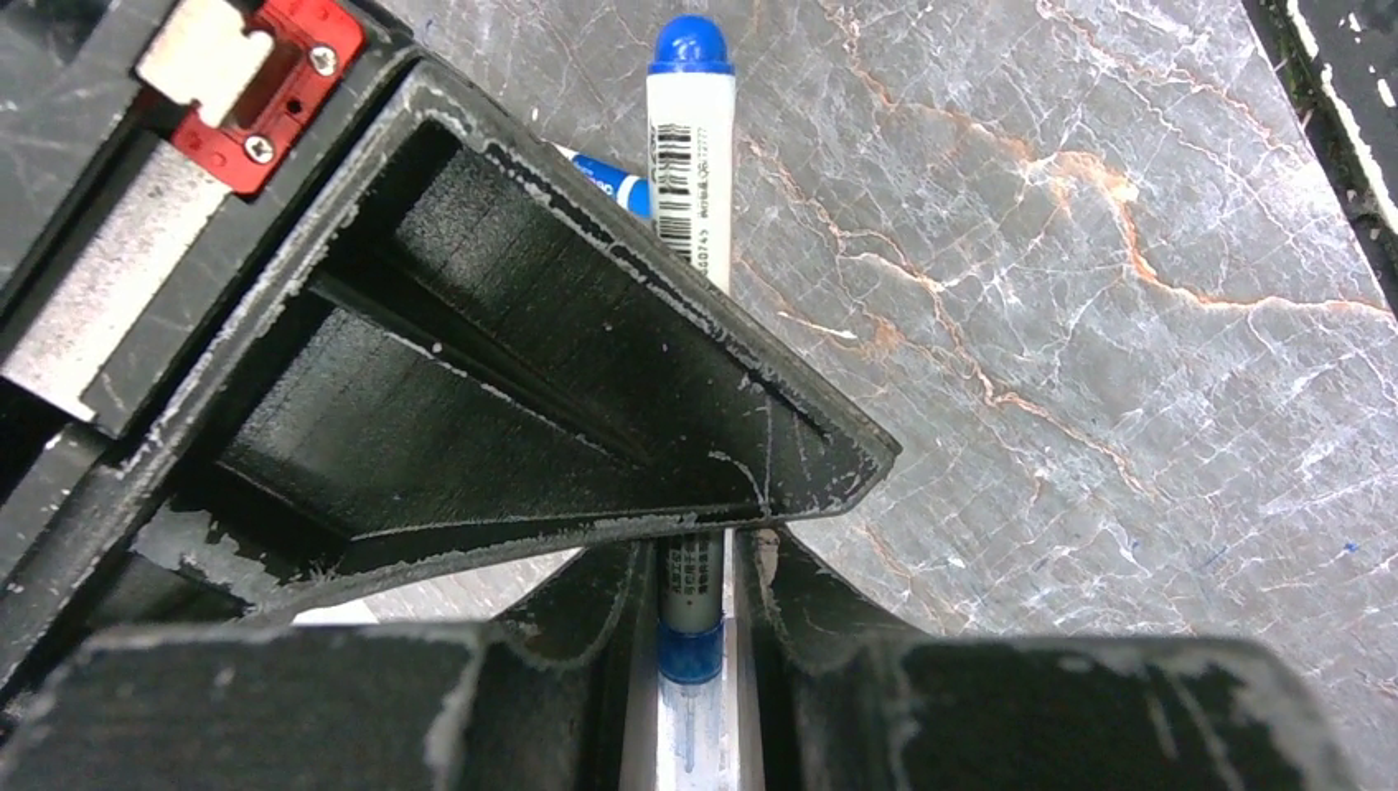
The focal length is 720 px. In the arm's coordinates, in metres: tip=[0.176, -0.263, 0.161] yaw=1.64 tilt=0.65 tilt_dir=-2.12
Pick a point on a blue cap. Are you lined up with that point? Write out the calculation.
Blue cap: at (691, 48)
Where the gripper would land if it went straight down: (919, 274)
Error right in the picture ≈ 0.009 m (as if seen from straight overhead; perspective puts the point's pixel left of the landing spot)
Error up in the picture ≈ 0.084 m
Picture right, in the arm's axes = (cos(yaw), sin(yaw)) = (cos(1.64), sin(1.64)) = (-0.069, 0.998)
Picture up, in the arm's axes = (-sin(yaw), cos(yaw)) = (-0.998, -0.069)
Move = error right × picture right + error up × picture up = 0.009 × (-0.069, 0.998) + 0.084 × (-0.998, -0.069) = (-0.084, 0.003) m
New position = tip + move = (0.176, -0.263) + (-0.084, 0.003) = (0.092, -0.260) m
Length of the move = √((-0.084)² + 0.003²) = 0.084 m
Lined up (within 0.02 m)? 0.084 ≥ 0.02, so no
